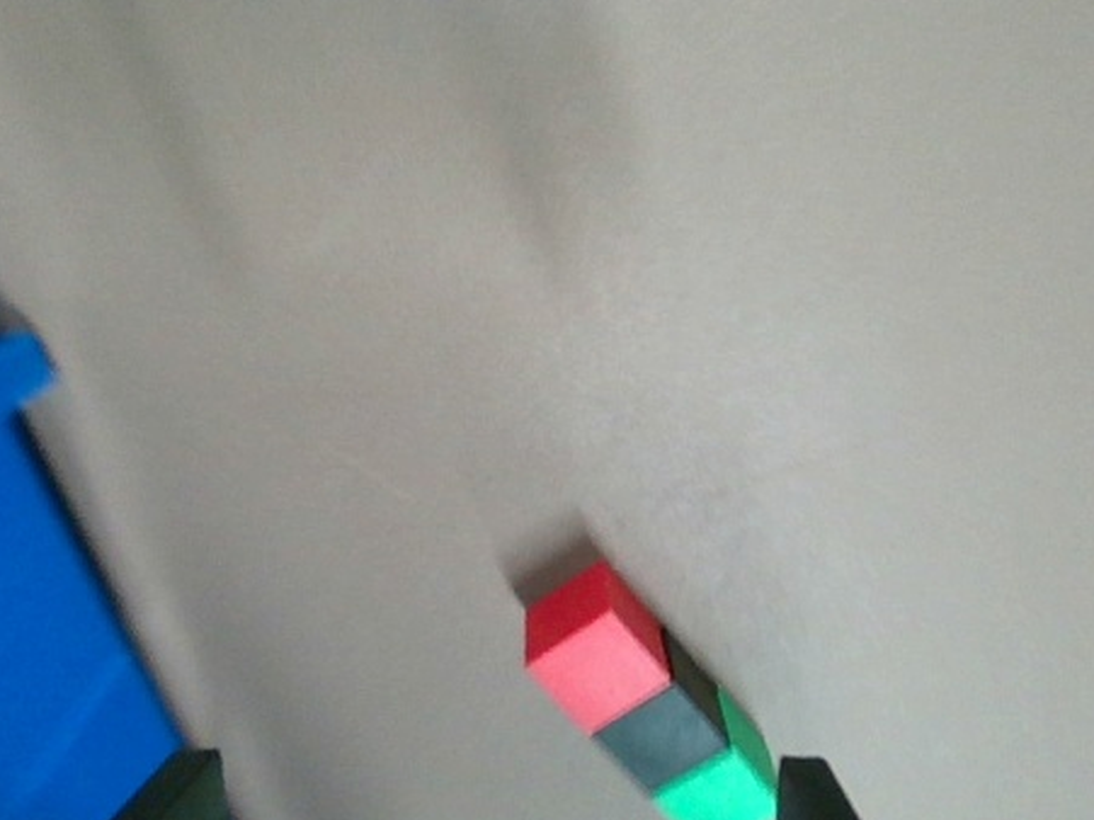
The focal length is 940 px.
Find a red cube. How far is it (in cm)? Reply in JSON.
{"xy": [593, 641], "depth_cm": 28.7}
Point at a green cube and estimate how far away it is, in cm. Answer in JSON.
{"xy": [716, 801], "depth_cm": 30.9}
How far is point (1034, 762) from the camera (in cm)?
33.9
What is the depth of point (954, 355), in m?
0.292
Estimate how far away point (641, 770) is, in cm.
30.5
